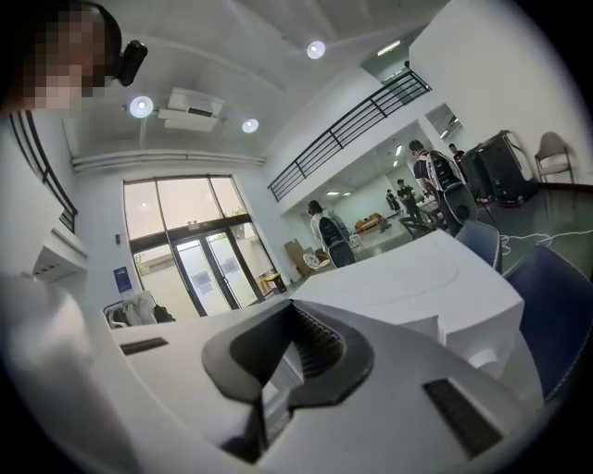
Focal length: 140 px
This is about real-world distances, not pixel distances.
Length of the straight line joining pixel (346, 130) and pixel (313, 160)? approximately 1.36 metres
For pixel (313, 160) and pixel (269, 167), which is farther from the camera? pixel (269, 167)
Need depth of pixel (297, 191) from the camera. approximately 4.74 metres
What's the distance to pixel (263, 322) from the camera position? approximately 0.08 metres
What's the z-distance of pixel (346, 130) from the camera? approximately 3.16 metres
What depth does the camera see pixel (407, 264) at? approximately 0.25 metres
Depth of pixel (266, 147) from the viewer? approximately 4.99 metres
